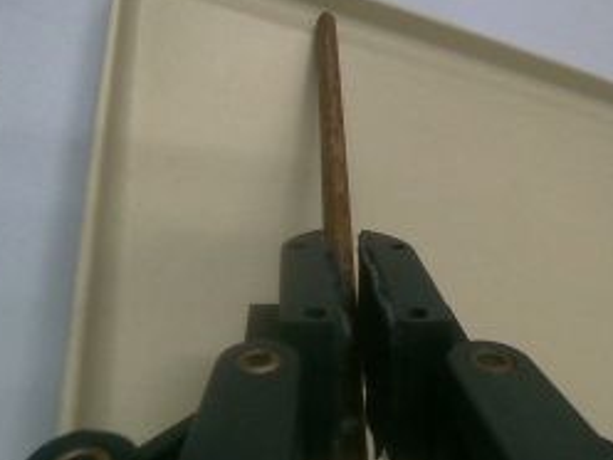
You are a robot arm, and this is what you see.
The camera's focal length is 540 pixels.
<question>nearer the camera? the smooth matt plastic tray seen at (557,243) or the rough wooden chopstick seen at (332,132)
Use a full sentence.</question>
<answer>Out of the smooth matt plastic tray seen at (557,243) and the rough wooden chopstick seen at (332,132), closest to the camera is the rough wooden chopstick.</answer>
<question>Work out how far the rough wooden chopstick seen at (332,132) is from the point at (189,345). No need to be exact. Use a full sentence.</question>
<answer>From the rough wooden chopstick seen at (332,132) to the point at (189,345) it is 3 inches.</answer>
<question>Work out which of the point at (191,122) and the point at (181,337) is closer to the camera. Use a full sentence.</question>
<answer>Of the point at (191,122) and the point at (181,337), the lower depth value goes to the point at (181,337).</answer>
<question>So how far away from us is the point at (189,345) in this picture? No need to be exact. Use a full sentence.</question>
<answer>From the viewpoint of this photo, the point at (189,345) is 5 inches away.</answer>
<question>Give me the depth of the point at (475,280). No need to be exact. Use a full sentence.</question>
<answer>Judging by eye, the point at (475,280) is 7 inches from the camera.</answer>
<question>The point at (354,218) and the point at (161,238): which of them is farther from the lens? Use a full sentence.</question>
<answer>Depth comparison of the point at (354,218) and the point at (161,238): the farther is the point at (354,218).</answer>
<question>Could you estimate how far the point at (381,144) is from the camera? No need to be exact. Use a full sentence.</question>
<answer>Judging by eye, the point at (381,144) is 8 inches from the camera.</answer>
